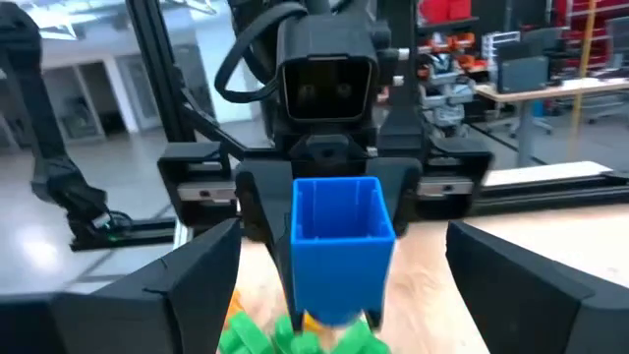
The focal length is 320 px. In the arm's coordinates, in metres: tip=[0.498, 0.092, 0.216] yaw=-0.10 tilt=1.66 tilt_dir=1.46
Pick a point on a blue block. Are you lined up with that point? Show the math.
Blue block: pixel (341, 227)
Spot straight below the gripper: (356, 305)
Gap right in the image ≈ -0.002 m
Gap up in the image ≈ 0.017 m
Image right, in the arm's axes = (cos(yaw), sin(yaw)) = (cos(-0.10), sin(-0.10)) = (0.995, -0.100)
Image up, in the arm's axes = (-sin(yaw), cos(yaw)) = (0.100, 0.995)
Move = gap right × image right + gap up × image up = -0.002 × (0.995, -0.100) + 0.017 × (0.100, 0.995) = (0.000, 0.017) m
New position = tip + move = (0.498, 0.092) + (0.000, 0.017) = (0.498, 0.109) m
Distance to move = √(0.000² + 0.017²) = 0.017 m
Lined up (within 0.02 m)? 0.017 < 0.02, so yes
